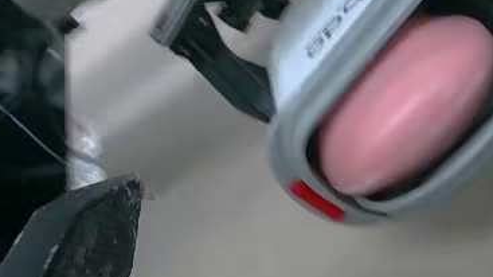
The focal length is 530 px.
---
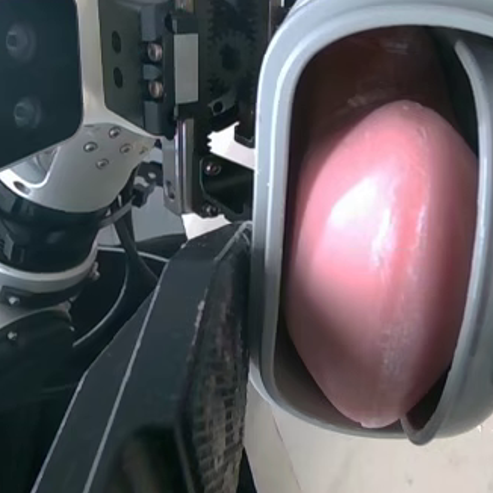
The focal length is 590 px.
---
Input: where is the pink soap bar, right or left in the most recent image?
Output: Right.
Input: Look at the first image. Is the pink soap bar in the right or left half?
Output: Right.
